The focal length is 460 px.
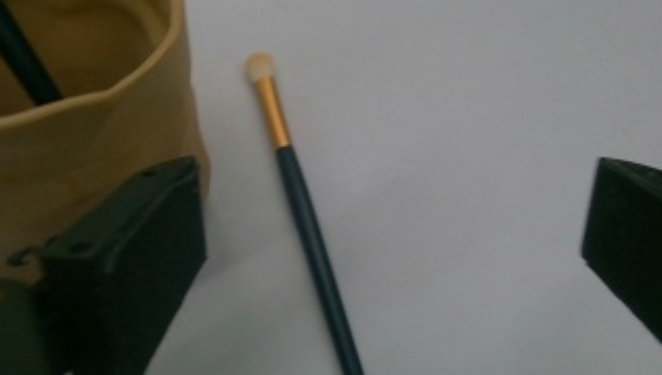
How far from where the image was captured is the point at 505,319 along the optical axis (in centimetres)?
15.4

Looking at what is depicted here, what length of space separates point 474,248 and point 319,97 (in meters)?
0.086

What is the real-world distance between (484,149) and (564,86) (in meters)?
0.063

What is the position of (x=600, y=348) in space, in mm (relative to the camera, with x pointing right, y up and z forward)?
(92, -55, 153)

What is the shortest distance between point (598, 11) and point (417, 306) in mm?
206

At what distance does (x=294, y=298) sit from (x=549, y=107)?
0.476 ft

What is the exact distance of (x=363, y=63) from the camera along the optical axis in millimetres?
201

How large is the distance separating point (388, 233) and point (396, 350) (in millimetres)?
40

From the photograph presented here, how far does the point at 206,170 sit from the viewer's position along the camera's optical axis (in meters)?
0.148

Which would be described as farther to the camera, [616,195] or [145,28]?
[145,28]

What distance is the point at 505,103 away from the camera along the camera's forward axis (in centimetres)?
20.2

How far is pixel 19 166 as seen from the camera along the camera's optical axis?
8.7 cm

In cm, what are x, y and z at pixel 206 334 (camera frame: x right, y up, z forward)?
(-3.8, -4.4, 14.0)

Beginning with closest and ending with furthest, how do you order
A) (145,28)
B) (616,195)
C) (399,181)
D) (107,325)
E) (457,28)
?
(107,325)
(616,195)
(145,28)
(399,181)
(457,28)

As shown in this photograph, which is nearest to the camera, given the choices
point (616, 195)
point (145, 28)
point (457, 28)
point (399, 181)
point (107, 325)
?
point (107, 325)

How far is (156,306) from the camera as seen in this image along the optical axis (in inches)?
3.08

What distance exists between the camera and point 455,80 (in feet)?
0.670

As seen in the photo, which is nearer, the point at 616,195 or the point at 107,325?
the point at 107,325

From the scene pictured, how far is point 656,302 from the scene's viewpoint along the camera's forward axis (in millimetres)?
78

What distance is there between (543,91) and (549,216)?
6.7 cm

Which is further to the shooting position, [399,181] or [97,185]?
[399,181]

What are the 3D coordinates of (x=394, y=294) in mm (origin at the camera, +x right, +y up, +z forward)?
(22, -36, 153)

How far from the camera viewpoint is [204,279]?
5.81 inches
